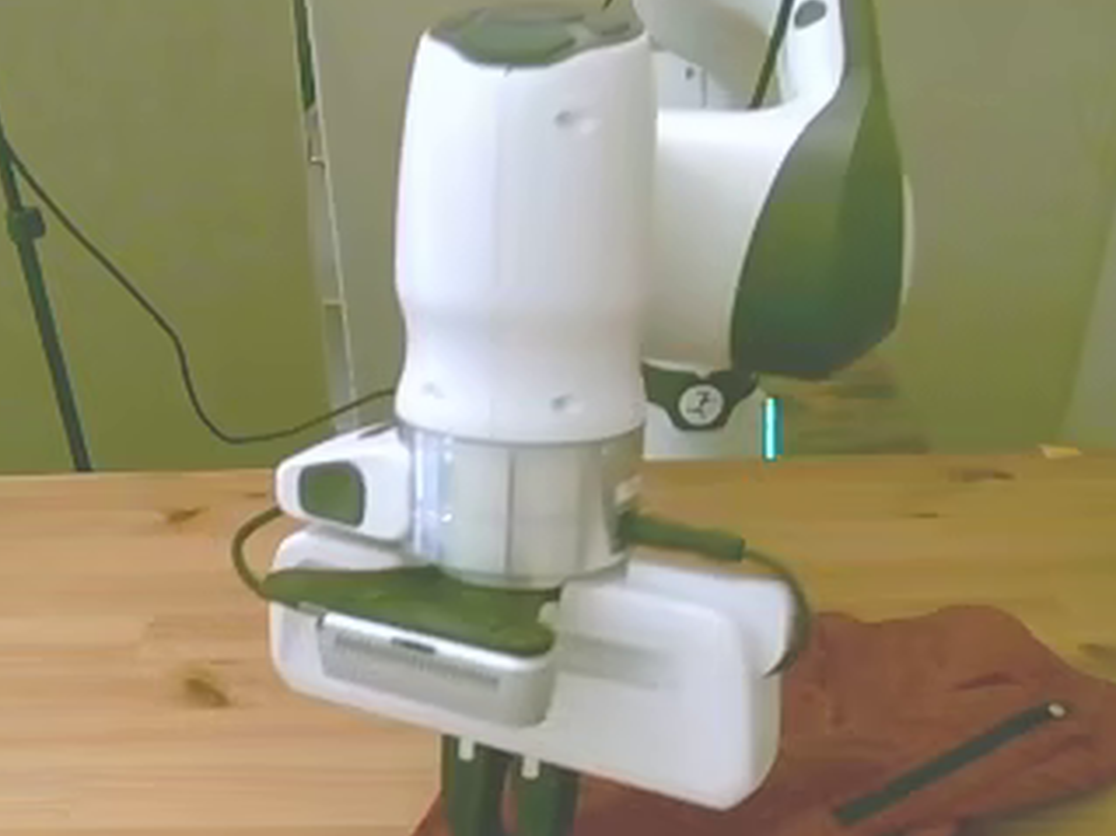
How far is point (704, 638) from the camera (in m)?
0.45
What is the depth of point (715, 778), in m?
0.47
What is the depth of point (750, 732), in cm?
45.6
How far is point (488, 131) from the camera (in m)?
0.41
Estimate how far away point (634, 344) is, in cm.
45.2
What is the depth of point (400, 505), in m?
0.47
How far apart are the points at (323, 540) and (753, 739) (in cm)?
16.9
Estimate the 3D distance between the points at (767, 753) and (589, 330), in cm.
15.2
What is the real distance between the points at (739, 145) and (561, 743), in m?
0.22
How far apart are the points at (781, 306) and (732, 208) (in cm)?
3.8
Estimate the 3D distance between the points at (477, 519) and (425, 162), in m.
0.11
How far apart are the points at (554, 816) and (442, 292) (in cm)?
20.1
